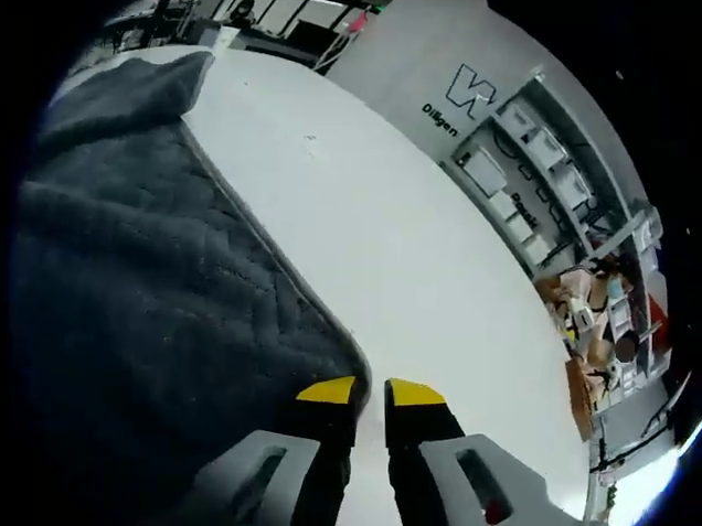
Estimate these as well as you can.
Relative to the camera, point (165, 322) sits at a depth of 75 millimetres.
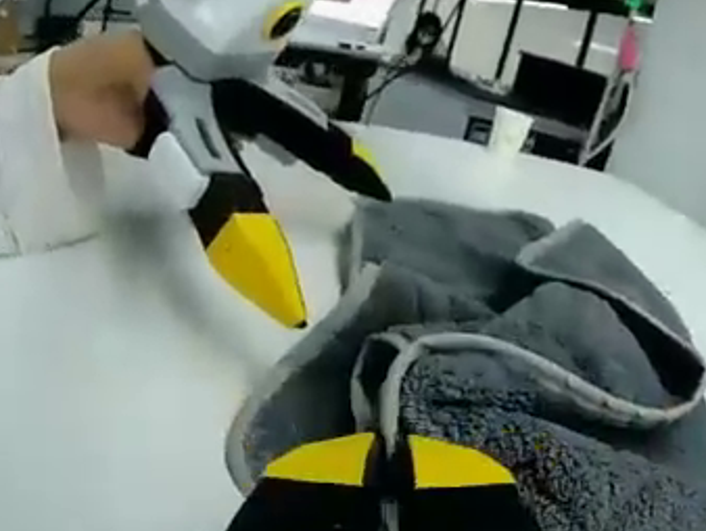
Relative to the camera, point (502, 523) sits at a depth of 71 millimetres.
